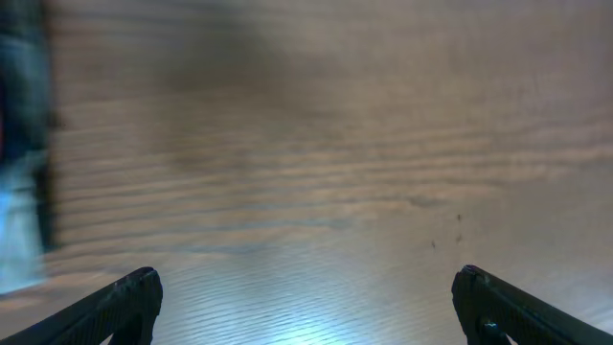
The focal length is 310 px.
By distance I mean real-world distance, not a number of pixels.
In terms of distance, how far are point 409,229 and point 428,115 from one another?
0.371 ft

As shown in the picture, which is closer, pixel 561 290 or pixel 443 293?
pixel 443 293

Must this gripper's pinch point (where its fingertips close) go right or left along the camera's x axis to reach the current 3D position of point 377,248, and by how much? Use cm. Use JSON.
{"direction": "right", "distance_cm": 6.3}

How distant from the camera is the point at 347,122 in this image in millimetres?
287

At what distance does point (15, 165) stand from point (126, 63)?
108mm

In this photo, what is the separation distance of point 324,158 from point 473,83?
0.593 feet

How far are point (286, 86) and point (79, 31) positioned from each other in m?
0.170

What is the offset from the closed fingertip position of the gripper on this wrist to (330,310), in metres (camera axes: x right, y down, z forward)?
(0.020, 0.085, 0.172)

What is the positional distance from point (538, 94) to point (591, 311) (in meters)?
0.237

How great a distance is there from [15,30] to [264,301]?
261 millimetres

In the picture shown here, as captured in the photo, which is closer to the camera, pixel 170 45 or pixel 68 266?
pixel 68 266

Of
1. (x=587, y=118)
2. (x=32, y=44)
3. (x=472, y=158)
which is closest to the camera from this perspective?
(x=32, y=44)

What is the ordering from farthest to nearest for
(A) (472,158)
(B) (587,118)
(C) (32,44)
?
(B) (587,118)
(A) (472,158)
(C) (32,44)

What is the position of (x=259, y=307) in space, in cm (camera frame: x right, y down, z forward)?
(-4.1, 11.0, 25.5)

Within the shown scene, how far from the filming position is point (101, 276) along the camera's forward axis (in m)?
0.233

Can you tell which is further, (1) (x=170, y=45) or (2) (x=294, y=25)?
(2) (x=294, y=25)

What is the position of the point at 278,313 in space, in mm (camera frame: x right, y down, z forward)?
(-26, 117, 258)

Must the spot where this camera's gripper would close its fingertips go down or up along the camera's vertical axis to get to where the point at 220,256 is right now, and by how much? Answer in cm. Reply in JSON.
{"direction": "down", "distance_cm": 3.4}

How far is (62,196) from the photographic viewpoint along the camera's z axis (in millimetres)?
232

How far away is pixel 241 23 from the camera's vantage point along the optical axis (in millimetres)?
274

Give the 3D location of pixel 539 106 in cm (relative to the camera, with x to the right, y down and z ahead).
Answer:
(25.1, -7.2, 33.5)

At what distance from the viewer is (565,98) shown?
0.344 m

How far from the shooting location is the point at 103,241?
0.235 metres

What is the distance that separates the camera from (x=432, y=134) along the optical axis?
30.4 centimetres

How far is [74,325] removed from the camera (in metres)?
0.061

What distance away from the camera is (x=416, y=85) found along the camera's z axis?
0.306 metres

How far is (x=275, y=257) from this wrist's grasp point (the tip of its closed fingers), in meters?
0.173
